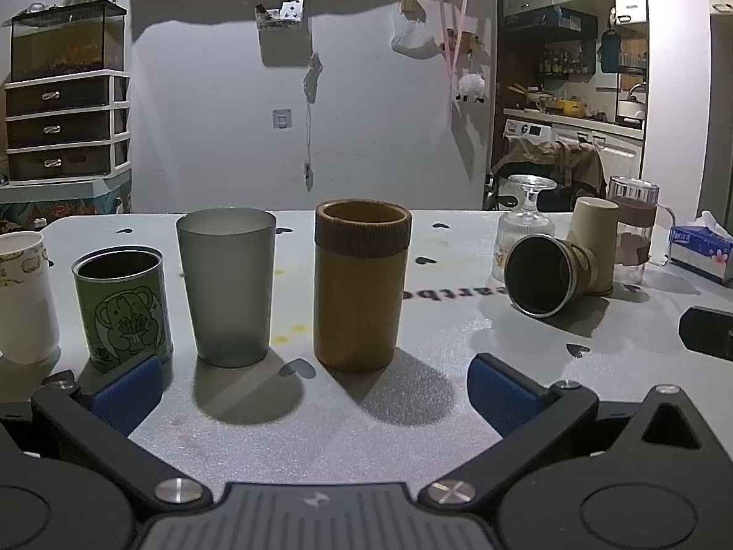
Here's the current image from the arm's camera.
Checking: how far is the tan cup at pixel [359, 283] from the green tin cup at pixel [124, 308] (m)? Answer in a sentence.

The Euclidean distance from the tan cup at pixel [359, 283] to the green tin cup at pixel [124, 308] measures 0.174 m.

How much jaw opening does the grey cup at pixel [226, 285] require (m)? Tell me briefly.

The grey cup at pixel [226, 285] is roughly 0.066 m across.

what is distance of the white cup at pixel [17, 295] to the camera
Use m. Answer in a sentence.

The white cup at pixel [17, 295] sits 0.305 m from the camera.

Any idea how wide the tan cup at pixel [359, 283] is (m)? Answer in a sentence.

The width across the tan cup at pixel [359, 283] works out to 0.068 m.

